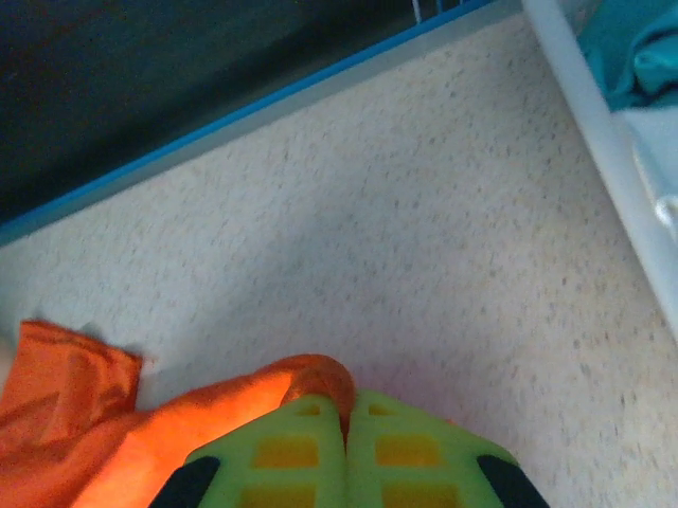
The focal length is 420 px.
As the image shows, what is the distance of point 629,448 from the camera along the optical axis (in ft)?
0.783

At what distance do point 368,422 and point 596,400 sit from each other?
0.777 ft

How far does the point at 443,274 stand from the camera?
0.956 ft

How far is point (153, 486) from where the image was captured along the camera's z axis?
272 millimetres

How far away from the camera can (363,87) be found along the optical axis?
341 mm

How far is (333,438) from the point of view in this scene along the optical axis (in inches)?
2.72

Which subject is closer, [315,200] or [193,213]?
[315,200]

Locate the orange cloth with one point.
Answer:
(159, 434)

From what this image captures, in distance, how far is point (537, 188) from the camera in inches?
11.14

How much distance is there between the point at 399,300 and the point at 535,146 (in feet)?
0.472

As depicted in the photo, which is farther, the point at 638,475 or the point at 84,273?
the point at 84,273

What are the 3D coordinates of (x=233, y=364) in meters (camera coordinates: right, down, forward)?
(-0.085, 0.084, 0.328)

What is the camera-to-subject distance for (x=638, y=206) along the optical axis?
16.5 centimetres

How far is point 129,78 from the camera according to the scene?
32.8 centimetres

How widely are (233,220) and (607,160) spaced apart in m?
0.273

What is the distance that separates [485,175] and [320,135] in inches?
5.38

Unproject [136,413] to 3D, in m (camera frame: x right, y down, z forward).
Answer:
(-0.167, 0.127, 0.335)

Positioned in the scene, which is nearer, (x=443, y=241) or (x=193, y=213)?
(x=443, y=241)
